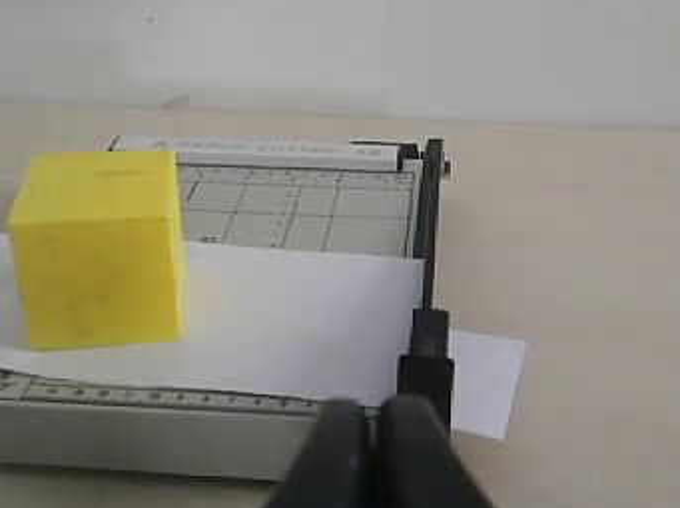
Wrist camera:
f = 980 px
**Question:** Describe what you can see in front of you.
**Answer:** A paper cutter with a black arm sits on a light wooden surface, with a white sheet of paper lying across it. A yellow cube rests on the paper towards the left. Your dark gripper fingers are at the bottom of the view, and a pale wall is behind.

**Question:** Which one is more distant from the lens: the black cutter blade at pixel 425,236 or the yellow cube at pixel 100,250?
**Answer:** The black cutter blade.

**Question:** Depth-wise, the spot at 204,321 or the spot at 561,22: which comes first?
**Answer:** The spot at 204,321.

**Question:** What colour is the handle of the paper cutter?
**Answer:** Black.

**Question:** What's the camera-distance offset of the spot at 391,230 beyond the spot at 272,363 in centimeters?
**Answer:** 8.7 cm.

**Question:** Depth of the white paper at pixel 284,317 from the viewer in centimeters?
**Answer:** 42.3 cm.

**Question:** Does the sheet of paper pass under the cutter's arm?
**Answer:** Yes, the sheet passes under the arm and sticks out on the other side.

